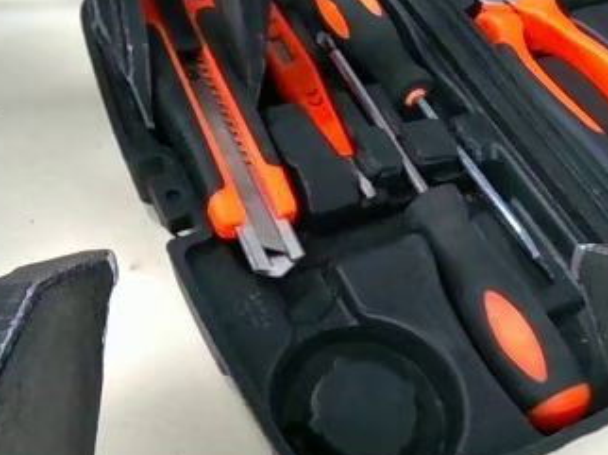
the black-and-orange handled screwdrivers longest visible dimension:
8.9 cm.
